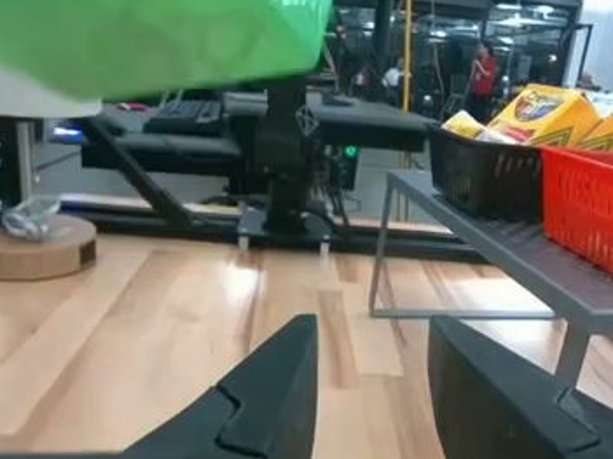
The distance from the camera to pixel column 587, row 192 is 31 cm.
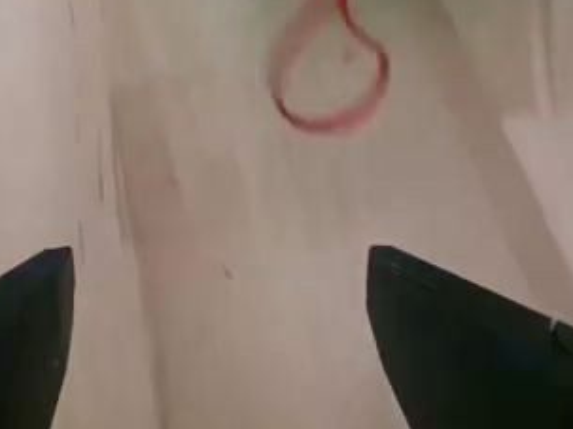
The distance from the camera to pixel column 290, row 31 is 26 cm.
